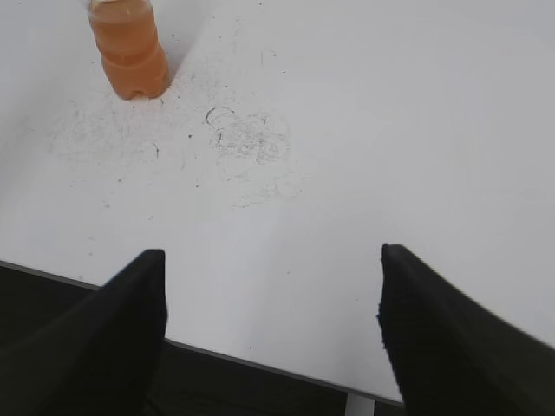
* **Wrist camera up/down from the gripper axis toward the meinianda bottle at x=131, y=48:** up
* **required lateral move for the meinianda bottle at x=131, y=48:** left
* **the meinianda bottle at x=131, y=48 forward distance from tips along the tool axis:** 30 cm
